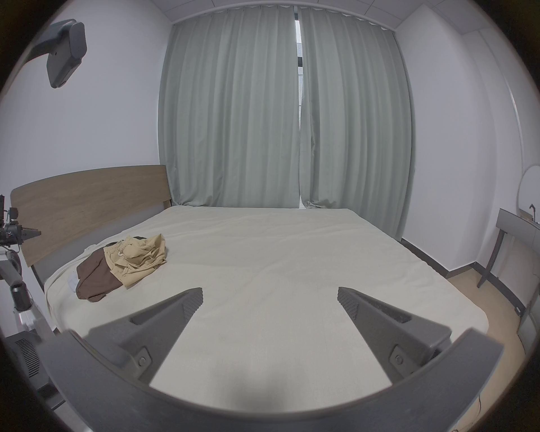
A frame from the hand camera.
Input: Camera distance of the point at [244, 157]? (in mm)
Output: 1344 mm, roughly.
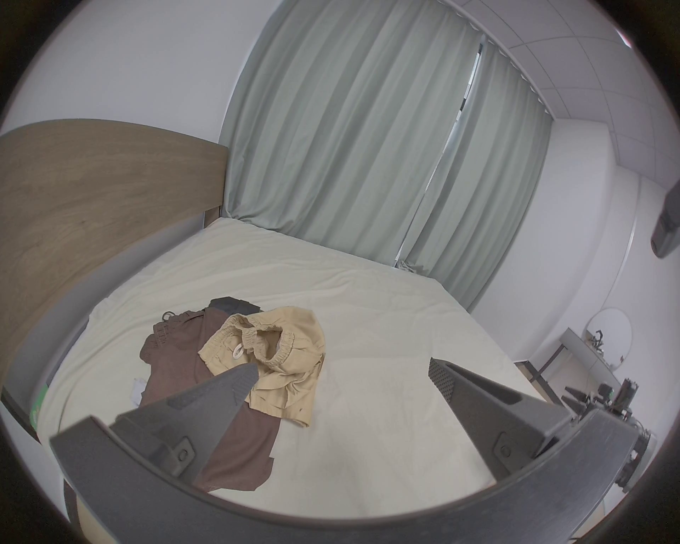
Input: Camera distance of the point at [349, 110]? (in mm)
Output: 960 mm, roughly.
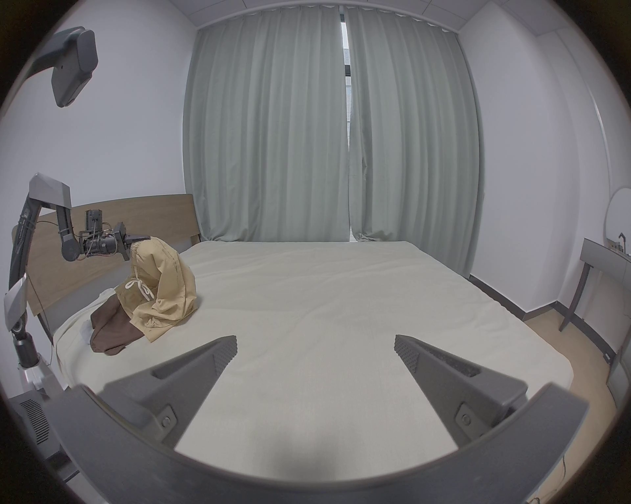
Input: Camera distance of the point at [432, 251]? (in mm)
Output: 1401 mm, roughly.
